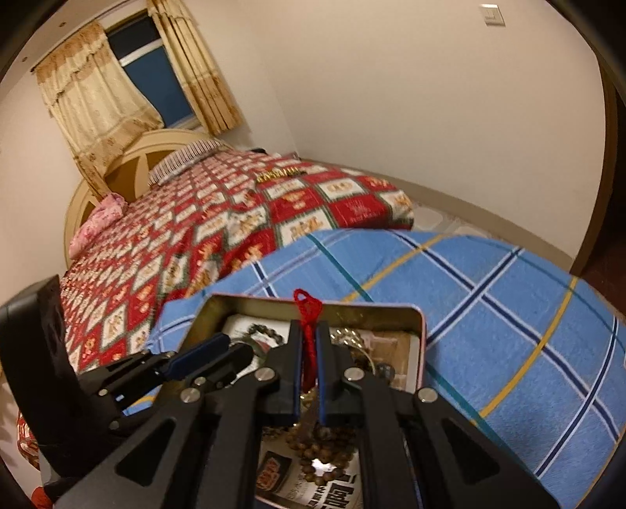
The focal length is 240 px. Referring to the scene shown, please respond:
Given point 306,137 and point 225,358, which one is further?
point 306,137

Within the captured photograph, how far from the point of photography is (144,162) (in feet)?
5.006

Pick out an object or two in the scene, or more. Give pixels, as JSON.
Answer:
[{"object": "tin", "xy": [421, 333]}, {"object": "red knotted cord", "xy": [308, 313]}]

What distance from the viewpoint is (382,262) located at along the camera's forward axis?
23.2 cm

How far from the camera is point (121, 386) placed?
10.7cm

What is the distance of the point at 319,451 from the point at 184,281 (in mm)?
320

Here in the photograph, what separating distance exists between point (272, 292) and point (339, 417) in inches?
7.90

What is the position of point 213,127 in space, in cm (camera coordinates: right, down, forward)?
(-78.1, -118.4, 167.0)

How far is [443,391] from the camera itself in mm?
135

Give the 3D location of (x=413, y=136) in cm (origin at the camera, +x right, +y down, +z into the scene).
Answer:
(56.8, -68.9, 103.7)

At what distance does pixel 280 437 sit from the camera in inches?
5.91

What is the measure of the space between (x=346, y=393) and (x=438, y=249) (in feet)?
0.655

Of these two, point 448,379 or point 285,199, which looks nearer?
point 448,379

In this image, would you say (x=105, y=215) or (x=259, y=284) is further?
(x=105, y=215)

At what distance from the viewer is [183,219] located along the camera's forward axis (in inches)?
24.89

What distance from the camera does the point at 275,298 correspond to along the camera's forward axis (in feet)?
0.635

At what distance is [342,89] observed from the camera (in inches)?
47.14

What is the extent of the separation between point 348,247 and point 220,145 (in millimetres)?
1694
